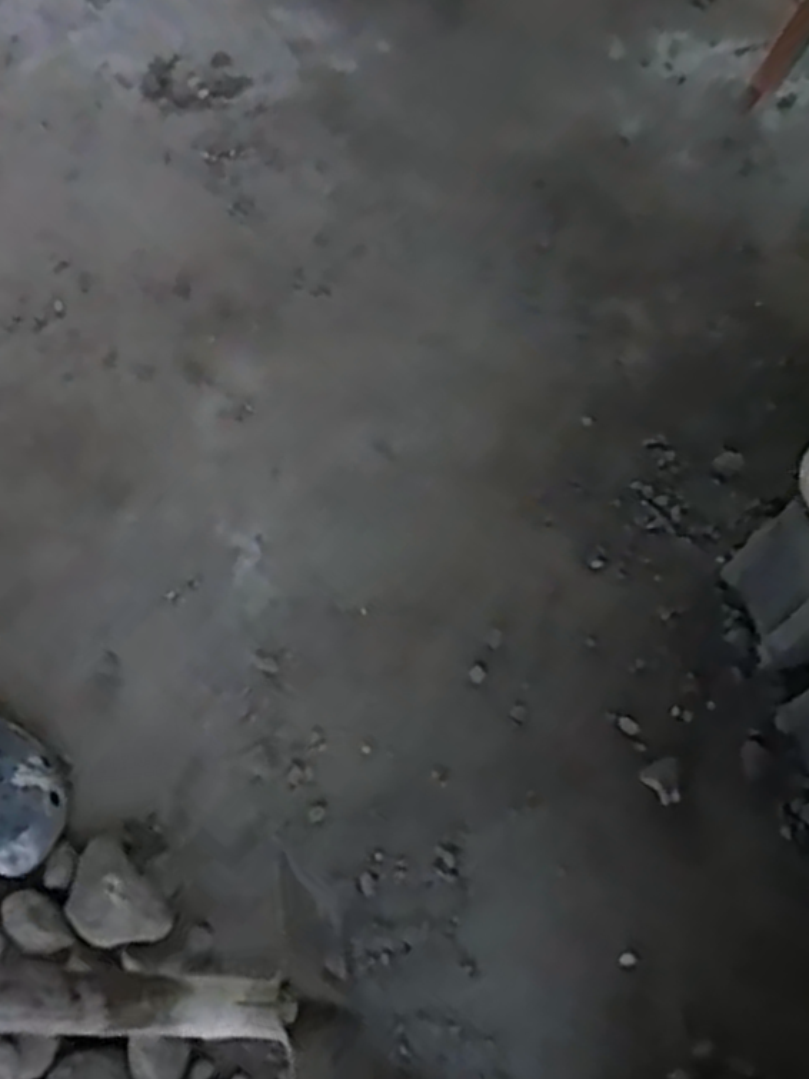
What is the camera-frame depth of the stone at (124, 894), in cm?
104.3
